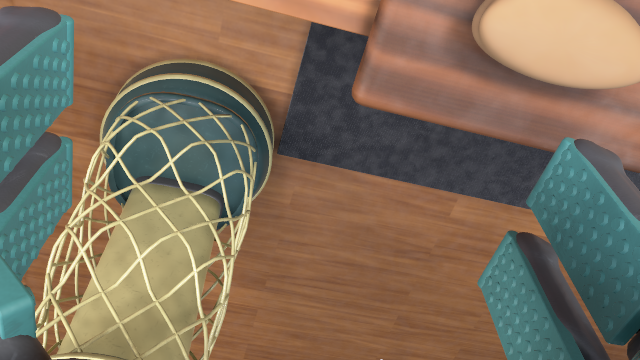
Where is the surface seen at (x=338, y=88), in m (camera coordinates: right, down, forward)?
(0.062, -0.305, 1.829)

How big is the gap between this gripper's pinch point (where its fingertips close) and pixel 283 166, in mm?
1907

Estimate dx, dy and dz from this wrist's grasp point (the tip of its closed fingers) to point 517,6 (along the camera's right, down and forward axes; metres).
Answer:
(0.172, -0.147, 0.334)

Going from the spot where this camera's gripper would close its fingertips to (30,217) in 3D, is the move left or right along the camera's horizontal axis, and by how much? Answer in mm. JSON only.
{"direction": "left", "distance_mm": 58}

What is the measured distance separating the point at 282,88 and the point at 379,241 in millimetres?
783

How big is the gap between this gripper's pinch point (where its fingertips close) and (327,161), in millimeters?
1859

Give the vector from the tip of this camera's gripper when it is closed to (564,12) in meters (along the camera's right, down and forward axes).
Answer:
(0.214, -0.142, 0.337)

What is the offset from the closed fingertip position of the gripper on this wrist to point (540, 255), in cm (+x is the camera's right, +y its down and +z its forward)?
(5.9, 2.2, 0.3)

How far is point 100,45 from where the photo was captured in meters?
1.763

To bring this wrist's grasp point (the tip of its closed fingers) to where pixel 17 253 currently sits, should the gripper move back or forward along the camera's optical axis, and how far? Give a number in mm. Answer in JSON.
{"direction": "back", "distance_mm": 26}

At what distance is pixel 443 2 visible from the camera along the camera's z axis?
51.2 cm

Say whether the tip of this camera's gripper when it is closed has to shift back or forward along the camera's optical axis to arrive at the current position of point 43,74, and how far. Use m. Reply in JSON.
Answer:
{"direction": "back", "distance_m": 0.031}

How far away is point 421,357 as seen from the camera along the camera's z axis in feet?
8.817

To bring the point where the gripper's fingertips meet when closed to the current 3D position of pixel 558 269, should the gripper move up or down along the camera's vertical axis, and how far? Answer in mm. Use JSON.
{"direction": "down", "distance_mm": 25}

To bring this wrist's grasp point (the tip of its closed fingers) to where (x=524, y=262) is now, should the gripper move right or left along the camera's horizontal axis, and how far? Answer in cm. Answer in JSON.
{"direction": "right", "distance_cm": 5.4}

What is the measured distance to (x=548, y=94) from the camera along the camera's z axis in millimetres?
566

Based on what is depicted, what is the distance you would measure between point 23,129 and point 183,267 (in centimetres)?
146.8

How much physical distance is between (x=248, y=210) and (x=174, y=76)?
480 millimetres

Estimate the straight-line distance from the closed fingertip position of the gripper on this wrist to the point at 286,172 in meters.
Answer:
1.921

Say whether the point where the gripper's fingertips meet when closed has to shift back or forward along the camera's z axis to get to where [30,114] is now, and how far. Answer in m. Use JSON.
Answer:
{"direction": "back", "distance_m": 0.033}
